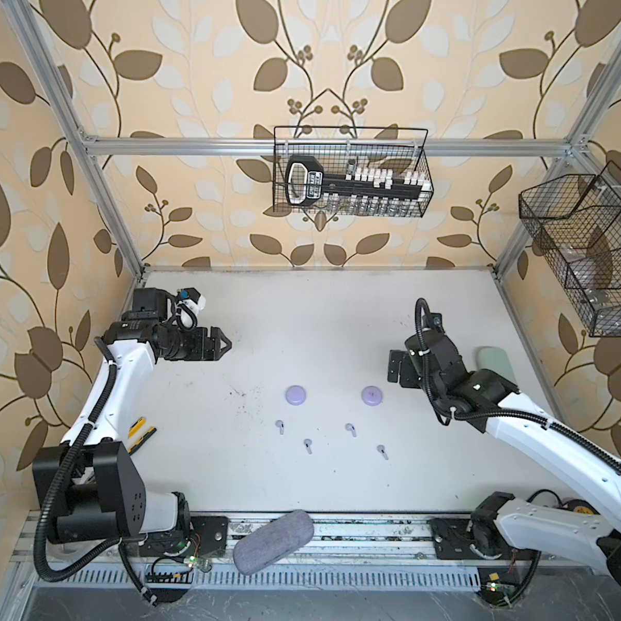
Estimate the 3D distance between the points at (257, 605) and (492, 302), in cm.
98.1
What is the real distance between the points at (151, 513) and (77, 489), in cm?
15.5
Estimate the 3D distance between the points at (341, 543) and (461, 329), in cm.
65.2
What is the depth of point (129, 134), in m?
0.932
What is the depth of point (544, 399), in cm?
94.4
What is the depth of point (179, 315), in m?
0.748
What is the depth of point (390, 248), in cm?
119.6
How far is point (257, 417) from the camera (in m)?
0.917
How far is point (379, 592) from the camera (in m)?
0.700
